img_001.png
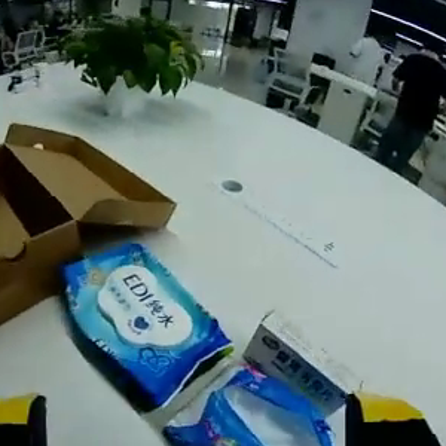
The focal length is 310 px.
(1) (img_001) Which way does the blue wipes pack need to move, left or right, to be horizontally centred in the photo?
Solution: right
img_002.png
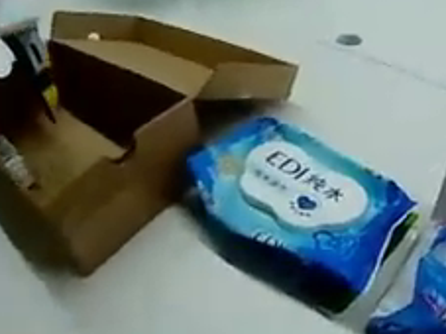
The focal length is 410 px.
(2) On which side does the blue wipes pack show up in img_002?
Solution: right
